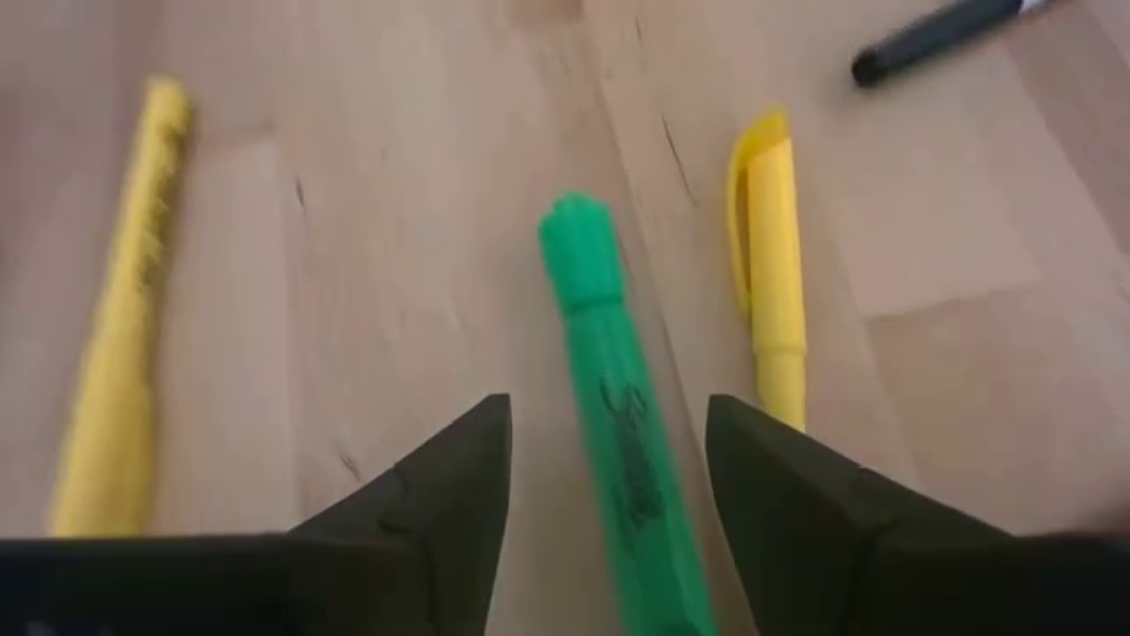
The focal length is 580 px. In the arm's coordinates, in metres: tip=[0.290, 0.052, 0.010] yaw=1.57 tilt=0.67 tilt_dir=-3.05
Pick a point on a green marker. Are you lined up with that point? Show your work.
Green marker: at (601, 370)
Going straight down, the gripper lands at: (614, 425)
Error right in the picture ≈ -0.003 m
Error up in the picture ≈ 0.012 m
Picture right, in the arm's axes = (cos(yaw), sin(yaw)) = (cos(1.57), sin(1.57)) = (0.001, 1.000)
Picture up, in the arm's axes = (-sin(yaw), cos(yaw)) = (-1.000, 0.001)
Move = error right × picture right + error up × picture up = -0.003 × (0.001, 1.000) + 0.012 × (-1.000, 0.001) = (-0.012, -0.003) m
Target = tip + move = (0.290, 0.052) + (-0.012, -0.003) = (0.278, 0.049) m
Distance to move = √((-0.012)² + (-0.003)²) = 0.012 m
Lined up (within 0.02 m)? 0.012 < 0.02, so yes
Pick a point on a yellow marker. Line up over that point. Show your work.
Yellow marker: at (774, 265)
Going straight down, the gripper lands at: (614, 425)
Error right in the picture ≈ 0.038 m
Error up in the picture ≈ 0.037 m
Picture right, in the arm's axes = (cos(yaw), sin(yaw)) = (cos(1.57), sin(1.57)) = (0.001, 1.000)
Picture up, in the arm's axes = (-sin(yaw), cos(yaw)) = (-1.000, 0.001)
Move = error right × picture right + error up × picture up = 0.038 × (0.001, 1.000) + 0.037 × (-1.000, 0.001) = (-0.037, 0.038) m
Target = tip + move = (0.290, 0.052) + (-0.037, 0.038) = (0.253, 0.090) m
Distance to move = √((-0.037)² + 0.038²) = 0.053 m
Lined up already (within 0.02 m)? 0.053 ≥ 0.02, so no
